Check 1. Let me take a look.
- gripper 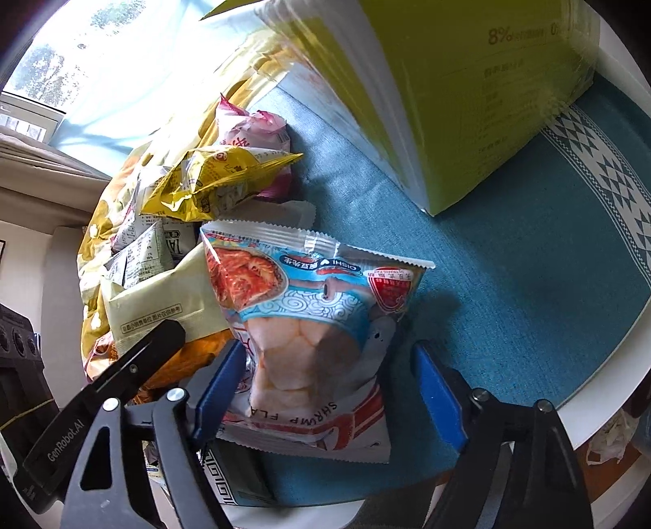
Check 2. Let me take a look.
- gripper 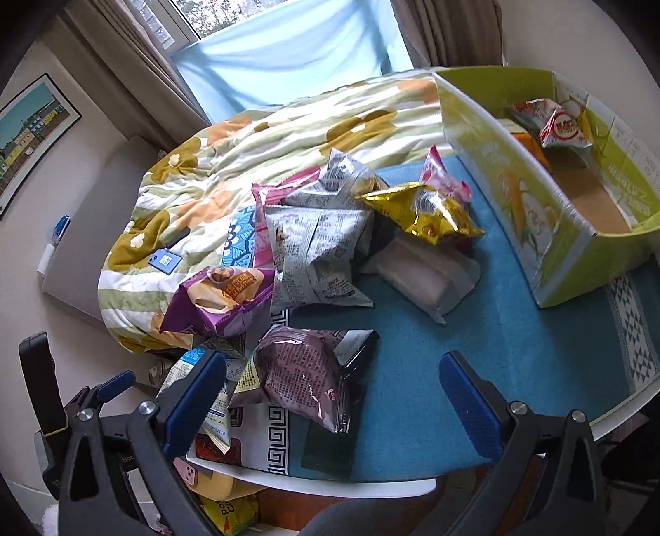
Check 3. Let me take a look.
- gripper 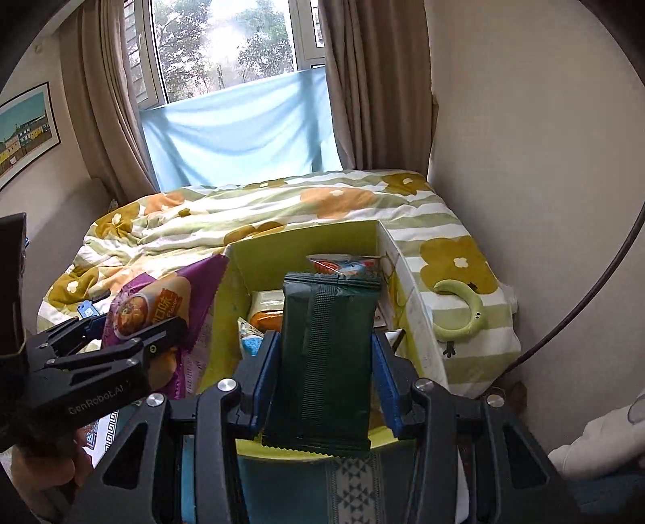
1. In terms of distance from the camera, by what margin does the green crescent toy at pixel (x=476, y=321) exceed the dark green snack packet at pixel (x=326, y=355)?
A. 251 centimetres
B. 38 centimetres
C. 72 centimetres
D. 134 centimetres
B. 38 centimetres
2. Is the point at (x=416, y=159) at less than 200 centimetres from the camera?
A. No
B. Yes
B. Yes
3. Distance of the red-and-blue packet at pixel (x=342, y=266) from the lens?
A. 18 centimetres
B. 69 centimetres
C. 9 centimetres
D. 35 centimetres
D. 35 centimetres
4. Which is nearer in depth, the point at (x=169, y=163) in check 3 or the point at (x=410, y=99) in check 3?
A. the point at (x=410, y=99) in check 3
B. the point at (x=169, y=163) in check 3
A. the point at (x=410, y=99) in check 3
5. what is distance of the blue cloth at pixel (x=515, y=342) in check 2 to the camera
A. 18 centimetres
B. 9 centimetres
A. 18 centimetres
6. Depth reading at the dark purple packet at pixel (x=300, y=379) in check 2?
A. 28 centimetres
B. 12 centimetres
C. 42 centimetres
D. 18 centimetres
D. 18 centimetres
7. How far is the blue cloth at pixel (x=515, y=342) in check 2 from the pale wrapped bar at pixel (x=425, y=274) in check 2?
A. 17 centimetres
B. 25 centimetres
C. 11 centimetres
C. 11 centimetres
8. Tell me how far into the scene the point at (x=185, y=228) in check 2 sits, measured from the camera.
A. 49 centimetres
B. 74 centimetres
B. 74 centimetres
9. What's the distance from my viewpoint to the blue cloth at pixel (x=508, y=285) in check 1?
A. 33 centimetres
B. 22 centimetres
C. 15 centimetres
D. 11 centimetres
D. 11 centimetres
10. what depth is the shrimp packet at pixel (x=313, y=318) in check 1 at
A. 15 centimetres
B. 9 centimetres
B. 9 centimetres
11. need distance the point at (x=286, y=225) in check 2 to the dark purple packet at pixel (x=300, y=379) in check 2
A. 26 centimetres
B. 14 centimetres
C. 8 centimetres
B. 14 centimetres
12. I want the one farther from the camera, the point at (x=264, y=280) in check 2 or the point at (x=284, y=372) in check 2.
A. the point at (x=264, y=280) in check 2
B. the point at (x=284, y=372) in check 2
A. the point at (x=264, y=280) in check 2
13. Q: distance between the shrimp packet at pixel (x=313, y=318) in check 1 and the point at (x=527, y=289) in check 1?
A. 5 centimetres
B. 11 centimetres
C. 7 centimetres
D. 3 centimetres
B. 11 centimetres
